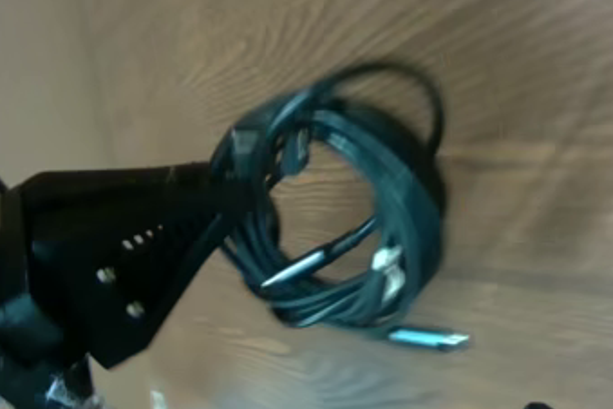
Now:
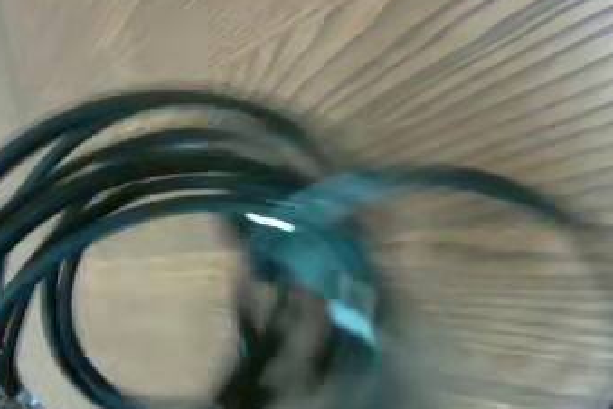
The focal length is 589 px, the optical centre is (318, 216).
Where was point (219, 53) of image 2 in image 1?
[278, 5]
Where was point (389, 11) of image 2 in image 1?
out of view
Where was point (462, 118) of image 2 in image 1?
[468, 58]
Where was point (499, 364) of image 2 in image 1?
[488, 252]
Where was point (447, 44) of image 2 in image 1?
out of view
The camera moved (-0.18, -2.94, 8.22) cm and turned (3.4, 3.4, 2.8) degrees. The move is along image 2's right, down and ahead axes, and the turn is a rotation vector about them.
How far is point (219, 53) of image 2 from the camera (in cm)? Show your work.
Match in image 1: (278, 5)
Lens distortion: small
With the camera's turn undone = (278, 5) rotated by (-3.4, -3.4, -2.8) degrees = (234, 45)
Shift in x = 234 - 219 = 15 px
Pixels from centre = 234 - 318 = -84 px
Depth = (focal length * move right - pixels from centre * move ahead) / shift = (589 * (-0.18) - (-84) * 8.22) / 15 = (-106.02 - (-690.48)) / 15 = 584.46 / 15 = 39.0 cm
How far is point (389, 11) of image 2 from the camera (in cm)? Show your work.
Match in image 1: out of view, so can't triangulate
Depth: about 27.1 cm
